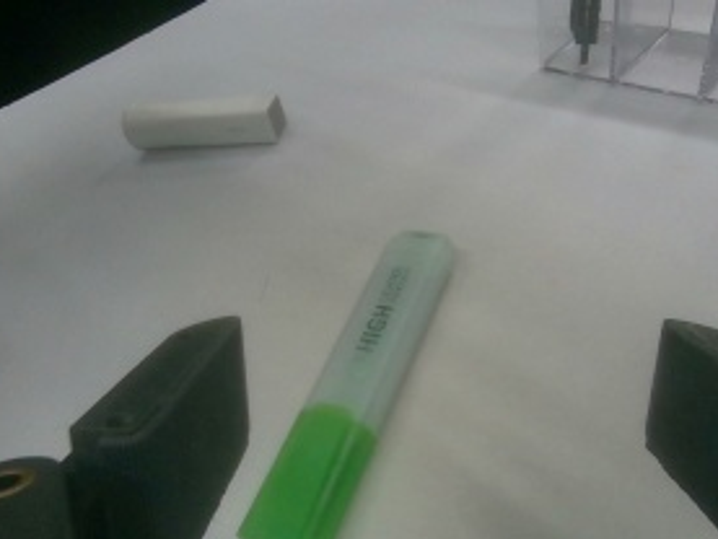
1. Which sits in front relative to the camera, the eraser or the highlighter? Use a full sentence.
Comparing the eraser with the highlighter, the nearer to the camera is the highlighter.
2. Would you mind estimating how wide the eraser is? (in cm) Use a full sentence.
A gripper closing on the eraser needs an opening of about 2.4 cm.
